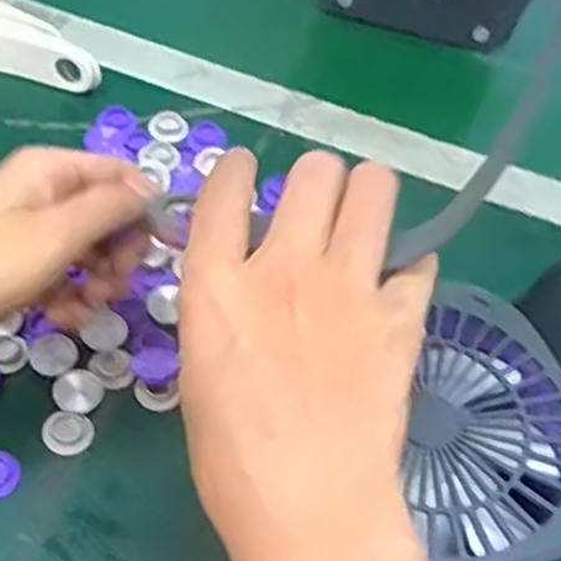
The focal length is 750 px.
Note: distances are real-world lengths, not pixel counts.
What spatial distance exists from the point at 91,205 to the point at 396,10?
0.369 m

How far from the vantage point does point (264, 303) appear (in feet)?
0.764

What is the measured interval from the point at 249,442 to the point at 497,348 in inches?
5.38

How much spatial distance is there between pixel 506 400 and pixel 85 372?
206 mm

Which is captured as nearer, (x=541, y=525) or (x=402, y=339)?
(x=402, y=339)

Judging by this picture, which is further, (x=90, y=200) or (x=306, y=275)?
(x=90, y=200)

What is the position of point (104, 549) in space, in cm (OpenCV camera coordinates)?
(-8.4, 12.9, 34.0)

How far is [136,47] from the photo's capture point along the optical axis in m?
0.566

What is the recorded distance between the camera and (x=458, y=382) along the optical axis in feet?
1.008

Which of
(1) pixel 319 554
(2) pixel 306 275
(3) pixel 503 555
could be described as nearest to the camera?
(1) pixel 319 554

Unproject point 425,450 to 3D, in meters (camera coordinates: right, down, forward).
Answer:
(0.054, 0.065, 0.287)

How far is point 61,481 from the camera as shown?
0.357m

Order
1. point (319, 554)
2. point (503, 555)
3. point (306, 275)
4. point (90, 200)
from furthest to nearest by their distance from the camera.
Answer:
point (90, 200) → point (503, 555) → point (306, 275) → point (319, 554)

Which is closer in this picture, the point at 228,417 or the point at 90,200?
the point at 228,417

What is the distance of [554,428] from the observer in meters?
0.300

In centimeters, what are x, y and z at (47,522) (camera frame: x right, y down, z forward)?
(-11.3, 11.7, 34.4)

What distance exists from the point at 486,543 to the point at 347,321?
0.331 feet

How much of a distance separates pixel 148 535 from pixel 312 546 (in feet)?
0.511

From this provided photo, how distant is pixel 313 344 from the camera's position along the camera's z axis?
23.0 cm

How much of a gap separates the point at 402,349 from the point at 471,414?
0.073 m

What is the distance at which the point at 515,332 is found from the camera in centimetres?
32.5

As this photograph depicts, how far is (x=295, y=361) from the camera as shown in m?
0.228

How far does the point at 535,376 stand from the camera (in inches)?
12.37
